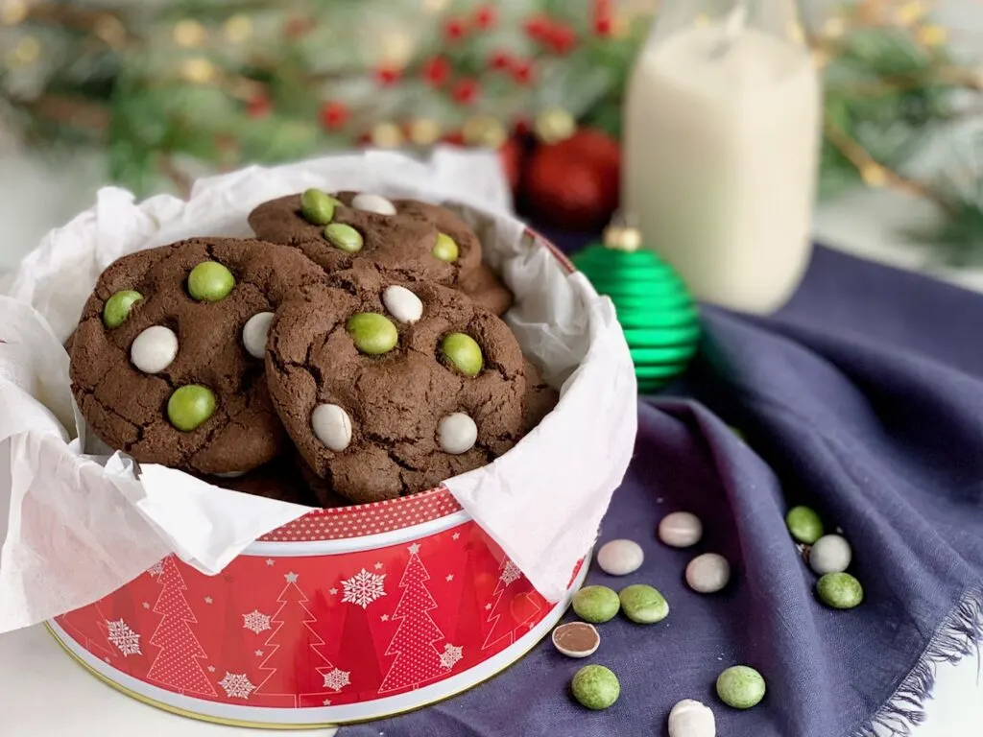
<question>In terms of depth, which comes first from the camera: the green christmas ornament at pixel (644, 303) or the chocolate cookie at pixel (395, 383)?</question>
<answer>the chocolate cookie</answer>
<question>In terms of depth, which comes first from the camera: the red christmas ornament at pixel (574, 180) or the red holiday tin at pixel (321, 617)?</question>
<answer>the red holiday tin</answer>
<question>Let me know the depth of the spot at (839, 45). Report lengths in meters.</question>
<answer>0.866 m</answer>
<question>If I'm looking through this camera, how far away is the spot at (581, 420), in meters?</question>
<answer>0.557 m</answer>
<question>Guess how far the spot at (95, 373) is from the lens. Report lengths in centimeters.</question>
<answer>55.9 cm</answer>
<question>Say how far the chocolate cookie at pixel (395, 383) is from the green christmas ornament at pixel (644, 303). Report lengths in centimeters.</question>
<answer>16.5 cm</answer>
